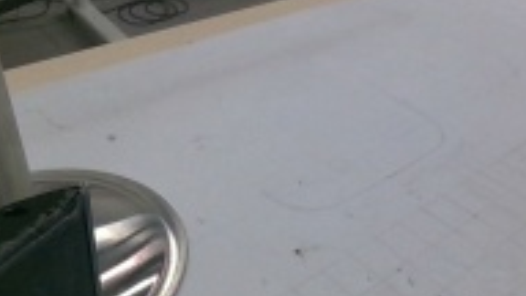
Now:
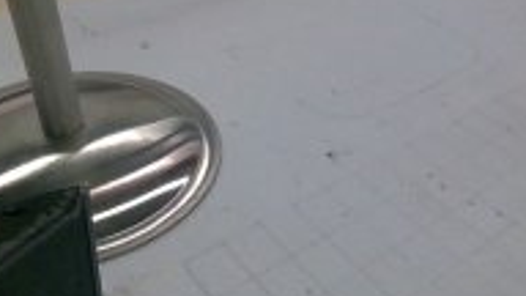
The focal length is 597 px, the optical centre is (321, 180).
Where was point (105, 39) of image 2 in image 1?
[71, 132]
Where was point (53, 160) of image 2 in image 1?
hidden
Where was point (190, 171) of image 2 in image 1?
[156, 273]
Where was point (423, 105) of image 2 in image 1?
[390, 192]
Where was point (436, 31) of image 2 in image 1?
[402, 112]
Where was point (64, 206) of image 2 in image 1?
on the gripper
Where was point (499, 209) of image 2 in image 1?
out of view
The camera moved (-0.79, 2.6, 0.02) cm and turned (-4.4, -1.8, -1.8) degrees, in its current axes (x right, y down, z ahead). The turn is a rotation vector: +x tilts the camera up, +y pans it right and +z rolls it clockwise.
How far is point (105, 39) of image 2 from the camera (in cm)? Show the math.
Match in image 1: (71, 132)
Lens distortion: small
Corrected for the turn = (71, 132) rotated by (4.4, 1.8, 1.8) degrees = (93, 79)
Parallax in y = 79 - 39 = 40 px
Pixels from centre = 79 - 180 = -101 px
Depth = (focal length * move down - pixels from centre * move ahead) / parallax = (597 * 2.6 - (-101) * 0.02) / 40 = (1552.2 - (-2.02)) / 40 = 1554.22 / 40 = 38.9 cm
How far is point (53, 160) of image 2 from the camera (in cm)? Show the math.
Match in image 1: hidden, so can't triangulate
Estimated depth ~ 28.1 cm
